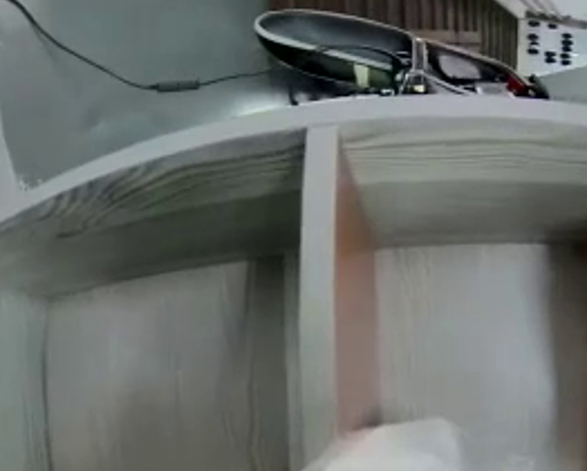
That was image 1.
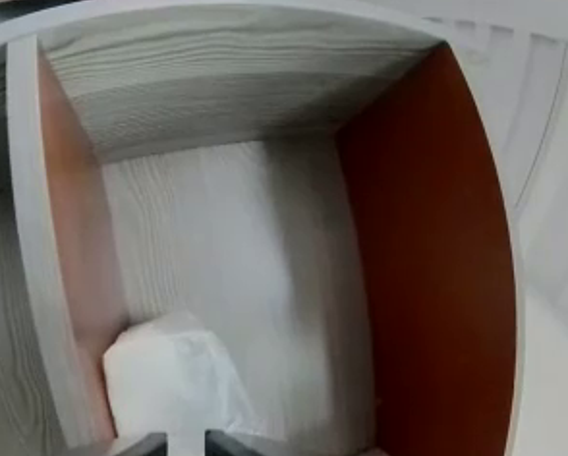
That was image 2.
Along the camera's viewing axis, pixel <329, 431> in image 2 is 9.2 inches out.
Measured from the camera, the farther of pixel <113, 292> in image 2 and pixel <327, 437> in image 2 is pixel <327, 437> in image 2.
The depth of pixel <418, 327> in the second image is 8.5 inches.
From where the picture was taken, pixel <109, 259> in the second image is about 5.9 inches away.
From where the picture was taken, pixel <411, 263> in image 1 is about 9.4 inches away.
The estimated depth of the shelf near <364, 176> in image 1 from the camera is 6.6 inches.
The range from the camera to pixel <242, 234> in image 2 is 9.0 inches.
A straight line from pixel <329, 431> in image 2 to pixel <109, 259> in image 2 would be 9.4 inches long.
